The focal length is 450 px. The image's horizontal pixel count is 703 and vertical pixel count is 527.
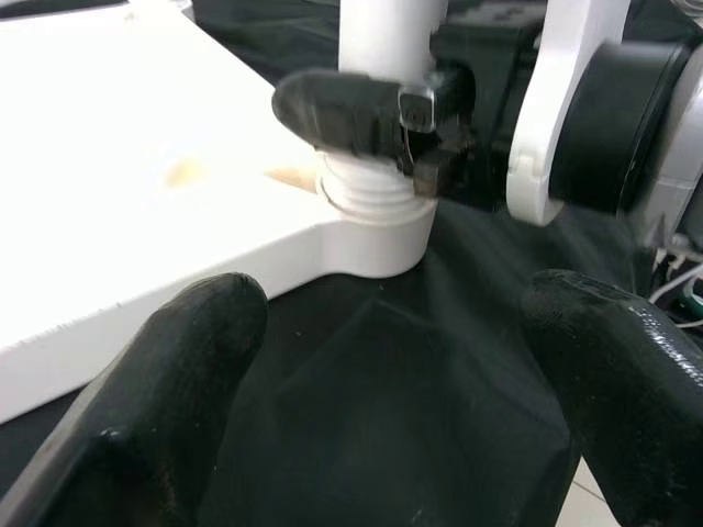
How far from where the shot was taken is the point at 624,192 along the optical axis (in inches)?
4.39

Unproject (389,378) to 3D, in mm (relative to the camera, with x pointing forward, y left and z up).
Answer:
(197, -15, -50)

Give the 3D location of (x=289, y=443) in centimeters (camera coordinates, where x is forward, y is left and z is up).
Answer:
(17.8, 2.6, -7.1)

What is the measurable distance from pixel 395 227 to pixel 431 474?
10.5 centimetres

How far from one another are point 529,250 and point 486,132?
15.1 cm

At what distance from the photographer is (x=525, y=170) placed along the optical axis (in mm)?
118

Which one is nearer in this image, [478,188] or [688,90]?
[688,90]

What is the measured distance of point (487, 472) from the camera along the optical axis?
0.169 meters

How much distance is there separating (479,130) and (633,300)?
0.221ft

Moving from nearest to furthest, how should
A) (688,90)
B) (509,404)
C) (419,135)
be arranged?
(688,90) < (419,135) < (509,404)

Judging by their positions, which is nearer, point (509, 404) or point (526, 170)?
point (526, 170)

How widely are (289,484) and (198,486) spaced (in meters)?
0.110

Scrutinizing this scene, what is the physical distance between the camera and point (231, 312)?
0.271ft

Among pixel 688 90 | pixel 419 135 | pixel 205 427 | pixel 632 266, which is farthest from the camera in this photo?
pixel 632 266

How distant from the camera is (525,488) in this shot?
16.7cm

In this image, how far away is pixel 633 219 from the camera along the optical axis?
0.389 feet

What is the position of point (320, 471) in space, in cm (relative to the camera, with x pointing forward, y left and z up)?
(17.0, 1.3, -7.9)

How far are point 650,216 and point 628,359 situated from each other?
64mm

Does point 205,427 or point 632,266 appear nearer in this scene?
point 205,427

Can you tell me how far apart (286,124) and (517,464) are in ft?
0.517

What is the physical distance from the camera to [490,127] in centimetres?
12.2

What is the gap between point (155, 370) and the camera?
6.3 cm

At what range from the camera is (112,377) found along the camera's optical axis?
0.205 ft
